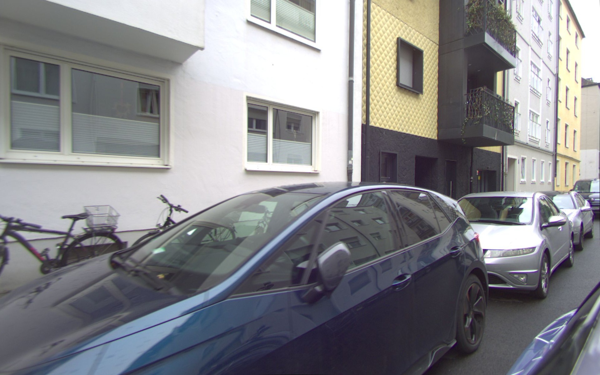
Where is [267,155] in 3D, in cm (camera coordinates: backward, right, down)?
(-633, -59, -56)

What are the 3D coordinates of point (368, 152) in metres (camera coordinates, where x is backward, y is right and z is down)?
(-8.09, 1.89, -0.79)

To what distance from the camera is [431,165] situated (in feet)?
37.1

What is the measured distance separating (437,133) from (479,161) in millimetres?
4129

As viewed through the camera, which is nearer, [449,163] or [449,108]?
[449,108]

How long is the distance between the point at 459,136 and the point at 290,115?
589 centimetres

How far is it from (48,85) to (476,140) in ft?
42.2

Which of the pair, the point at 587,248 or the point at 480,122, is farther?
the point at 480,122

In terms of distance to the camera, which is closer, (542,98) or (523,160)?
(523,160)

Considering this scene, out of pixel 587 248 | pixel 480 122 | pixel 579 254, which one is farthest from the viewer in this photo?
pixel 480 122

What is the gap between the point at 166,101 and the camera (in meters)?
4.95

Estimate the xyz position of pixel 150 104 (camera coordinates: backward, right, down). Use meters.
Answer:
(-5.55, -2.60, -1.36)

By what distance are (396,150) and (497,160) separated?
8925mm

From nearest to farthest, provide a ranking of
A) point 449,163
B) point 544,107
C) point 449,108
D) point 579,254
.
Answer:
point 579,254 → point 449,108 → point 449,163 → point 544,107

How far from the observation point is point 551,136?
22.4 metres

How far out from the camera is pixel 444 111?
36.7 ft

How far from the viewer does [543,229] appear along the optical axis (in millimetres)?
4541

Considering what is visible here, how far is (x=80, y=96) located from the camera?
693 centimetres

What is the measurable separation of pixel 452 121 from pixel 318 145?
6.00m

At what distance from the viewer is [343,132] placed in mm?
7641

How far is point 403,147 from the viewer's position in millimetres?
9446

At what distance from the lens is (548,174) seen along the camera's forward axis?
22012 millimetres

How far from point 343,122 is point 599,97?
52893mm
